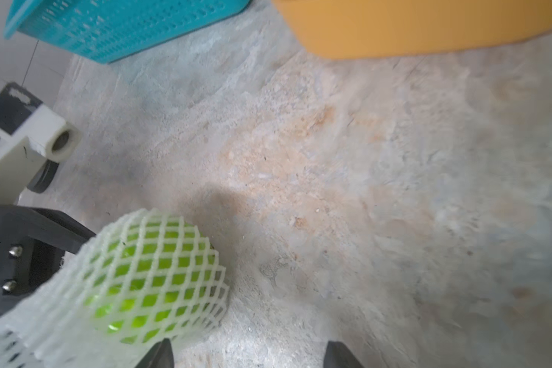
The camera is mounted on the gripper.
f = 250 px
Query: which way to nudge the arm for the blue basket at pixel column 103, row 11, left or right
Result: left
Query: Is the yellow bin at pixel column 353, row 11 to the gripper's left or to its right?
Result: right
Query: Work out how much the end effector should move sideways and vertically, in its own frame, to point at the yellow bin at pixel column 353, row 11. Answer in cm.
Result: 4.5 cm to the right, 10.9 cm up
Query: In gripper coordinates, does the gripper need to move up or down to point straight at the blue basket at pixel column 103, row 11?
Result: up
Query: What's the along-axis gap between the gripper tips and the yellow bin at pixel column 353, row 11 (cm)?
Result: 7.2 cm
